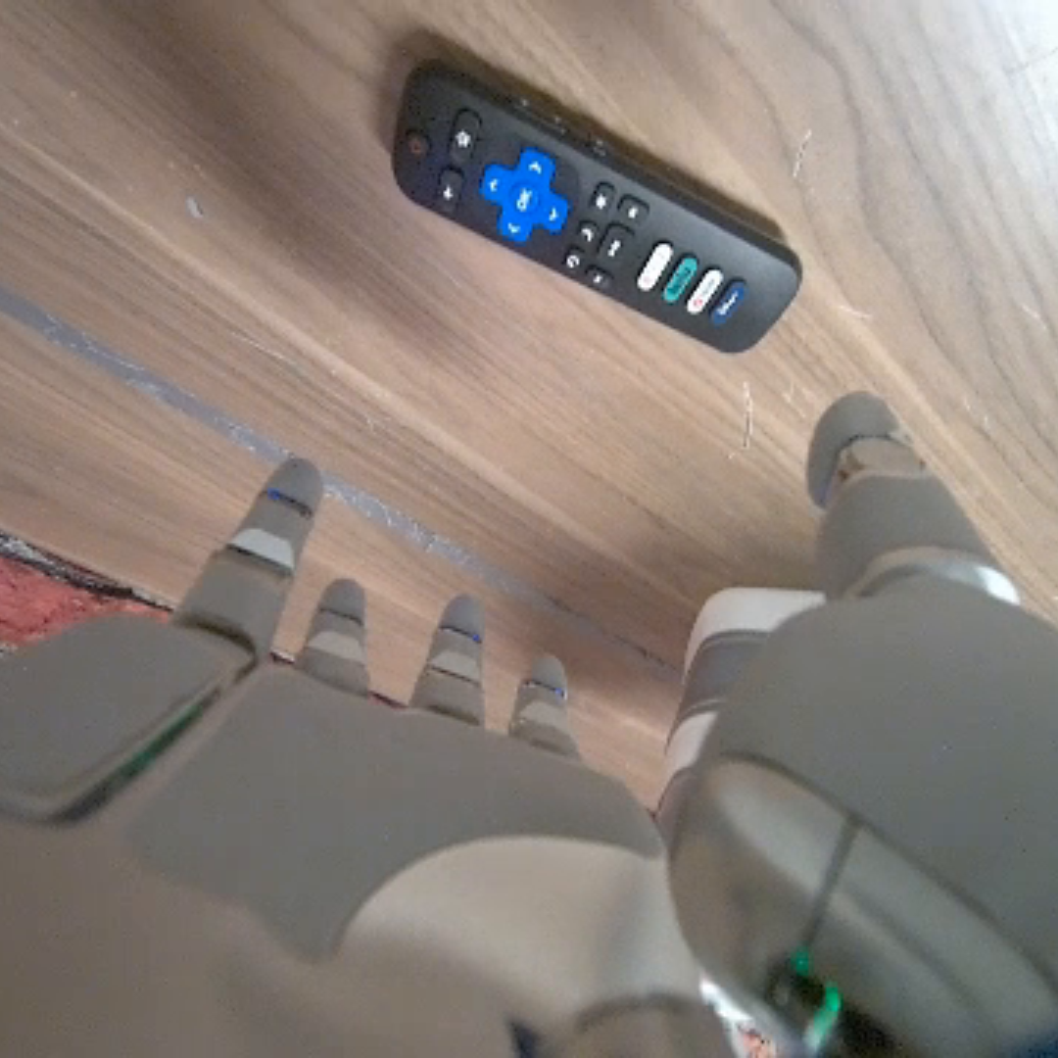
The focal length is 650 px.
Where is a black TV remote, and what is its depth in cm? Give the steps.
Position in the image: (495, 163)
Edges: (400, 117), (785, 306)
Size in pixels = sqrt((785 - 400)**2 + (306 - 117)**2) = 429 px
Physical size ~ 13.8 cm
Distance from the camera = focal length * physical size / size in pixels = 650 * 13.8 / 429 = 20.9 cm
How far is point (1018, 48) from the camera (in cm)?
17.6
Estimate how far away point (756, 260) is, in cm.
21.8
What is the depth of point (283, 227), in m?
0.251
